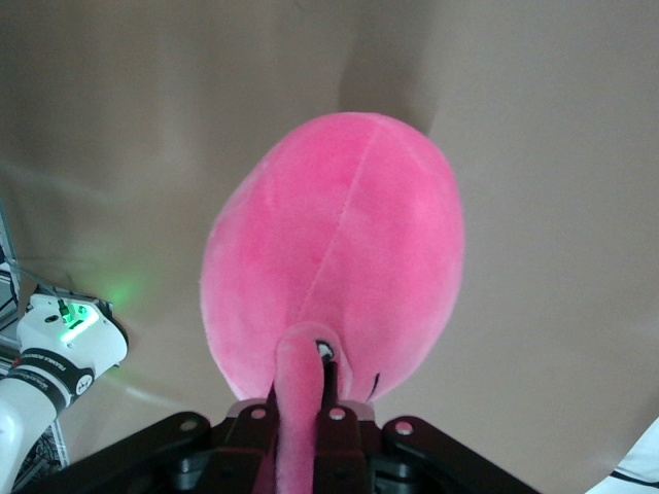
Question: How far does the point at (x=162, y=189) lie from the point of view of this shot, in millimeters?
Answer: 611 mm.

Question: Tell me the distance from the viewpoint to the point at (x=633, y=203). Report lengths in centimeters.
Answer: 47.1 cm.

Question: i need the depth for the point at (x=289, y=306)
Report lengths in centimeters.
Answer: 18.0 cm.

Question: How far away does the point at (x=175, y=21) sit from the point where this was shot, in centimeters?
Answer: 48.3 cm.

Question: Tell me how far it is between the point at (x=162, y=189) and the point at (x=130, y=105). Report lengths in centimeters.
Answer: 12.5 cm.

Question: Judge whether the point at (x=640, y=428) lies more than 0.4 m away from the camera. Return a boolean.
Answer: True

